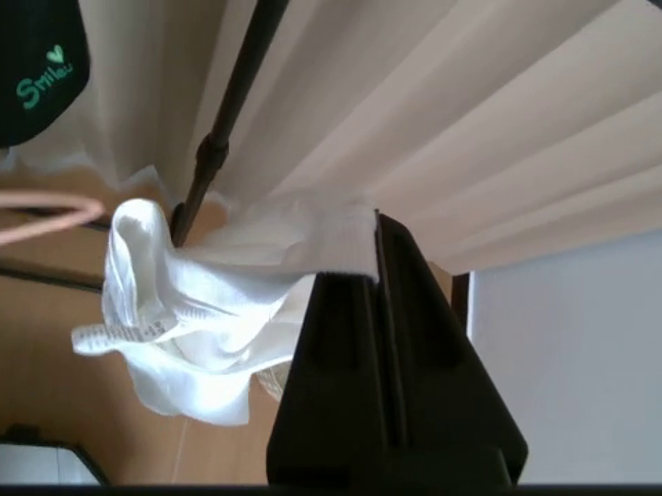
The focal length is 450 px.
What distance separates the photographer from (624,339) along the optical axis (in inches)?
40.30

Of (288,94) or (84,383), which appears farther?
(84,383)

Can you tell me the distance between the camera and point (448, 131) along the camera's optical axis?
755 millimetres

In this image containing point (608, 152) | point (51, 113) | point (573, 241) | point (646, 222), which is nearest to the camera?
point (51, 113)

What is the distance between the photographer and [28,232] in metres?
1.135

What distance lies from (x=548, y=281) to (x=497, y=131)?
67.8 centimetres

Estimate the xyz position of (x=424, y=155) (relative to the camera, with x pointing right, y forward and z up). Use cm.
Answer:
(17.7, 85.1, 17.6)

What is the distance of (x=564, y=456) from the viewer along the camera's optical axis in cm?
109.5

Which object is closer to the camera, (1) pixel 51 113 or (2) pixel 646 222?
(1) pixel 51 113

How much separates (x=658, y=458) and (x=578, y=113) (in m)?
0.745

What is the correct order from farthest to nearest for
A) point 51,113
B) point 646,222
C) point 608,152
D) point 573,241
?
point 573,241
point 646,222
point 608,152
point 51,113

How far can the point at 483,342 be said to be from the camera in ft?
4.728

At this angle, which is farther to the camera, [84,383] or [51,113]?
[84,383]

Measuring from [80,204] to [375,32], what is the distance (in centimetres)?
96.4

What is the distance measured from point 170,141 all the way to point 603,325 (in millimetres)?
1123

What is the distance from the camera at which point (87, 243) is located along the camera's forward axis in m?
1.192

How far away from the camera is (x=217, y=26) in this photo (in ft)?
1.984

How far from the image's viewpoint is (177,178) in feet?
3.780

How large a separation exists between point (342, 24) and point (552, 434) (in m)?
1.098

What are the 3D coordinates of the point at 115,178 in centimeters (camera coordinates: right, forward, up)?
(-57.0, 118.8, 18.4)

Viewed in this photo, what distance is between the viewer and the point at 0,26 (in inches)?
20.19

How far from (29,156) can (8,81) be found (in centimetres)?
64.6

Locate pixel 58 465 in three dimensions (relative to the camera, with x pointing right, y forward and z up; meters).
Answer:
(-0.515, 0.843, -0.411)
